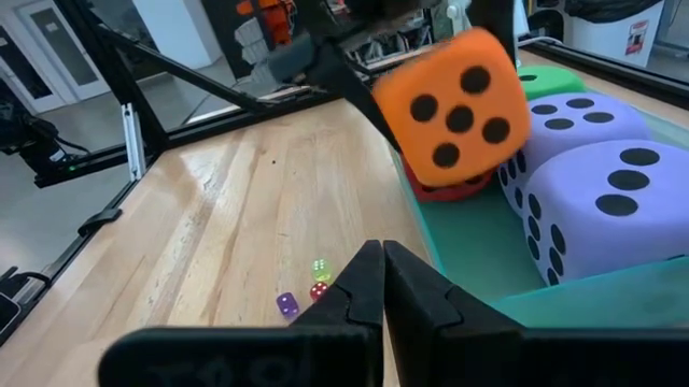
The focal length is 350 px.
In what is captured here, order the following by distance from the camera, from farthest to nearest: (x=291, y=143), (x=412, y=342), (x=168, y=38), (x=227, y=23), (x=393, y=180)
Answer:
(x=168, y=38) > (x=227, y=23) > (x=291, y=143) > (x=393, y=180) > (x=412, y=342)

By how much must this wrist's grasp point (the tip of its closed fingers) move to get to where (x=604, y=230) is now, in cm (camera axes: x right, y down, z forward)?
(11.2, -0.3, 5.8)

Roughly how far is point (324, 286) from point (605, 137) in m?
0.224

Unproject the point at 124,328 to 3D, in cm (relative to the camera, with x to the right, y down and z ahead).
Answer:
(-20.0, 11.8, 31.6)

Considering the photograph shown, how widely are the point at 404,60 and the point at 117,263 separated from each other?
0.581 m

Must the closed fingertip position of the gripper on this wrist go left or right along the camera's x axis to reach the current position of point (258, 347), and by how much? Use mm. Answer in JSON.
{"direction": "left", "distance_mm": 20}

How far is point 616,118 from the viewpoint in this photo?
0.749 feet

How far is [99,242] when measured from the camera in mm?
450

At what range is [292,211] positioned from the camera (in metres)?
0.399

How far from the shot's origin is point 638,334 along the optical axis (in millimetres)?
36

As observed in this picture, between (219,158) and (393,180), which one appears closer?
(393,180)

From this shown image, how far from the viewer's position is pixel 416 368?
7.3cm

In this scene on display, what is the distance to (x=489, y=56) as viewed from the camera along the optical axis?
20.6 cm

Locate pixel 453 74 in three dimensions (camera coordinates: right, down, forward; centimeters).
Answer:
(6.4, -7.3, 21.1)

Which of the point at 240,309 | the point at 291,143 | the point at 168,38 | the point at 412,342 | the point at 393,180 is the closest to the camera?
the point at 412,342

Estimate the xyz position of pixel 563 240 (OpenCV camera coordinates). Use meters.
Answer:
(0.118, 0.023, 0.192)

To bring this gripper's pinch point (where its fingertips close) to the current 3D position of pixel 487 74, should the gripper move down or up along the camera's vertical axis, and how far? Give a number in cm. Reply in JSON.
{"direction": "up", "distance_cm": 9.2}

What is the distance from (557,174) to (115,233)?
1.633 feet

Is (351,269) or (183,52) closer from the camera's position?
(351,269)

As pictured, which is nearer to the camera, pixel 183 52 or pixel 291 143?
pixel 291 143

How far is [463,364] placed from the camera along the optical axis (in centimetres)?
5.0

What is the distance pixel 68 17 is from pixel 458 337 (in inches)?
28.19

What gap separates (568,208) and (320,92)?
536 millimetres

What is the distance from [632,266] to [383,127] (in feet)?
0.518

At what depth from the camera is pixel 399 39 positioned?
197.2 cm

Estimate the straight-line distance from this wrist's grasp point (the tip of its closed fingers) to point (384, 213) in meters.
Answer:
0.246

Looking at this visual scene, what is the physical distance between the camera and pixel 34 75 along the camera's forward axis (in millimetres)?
3580
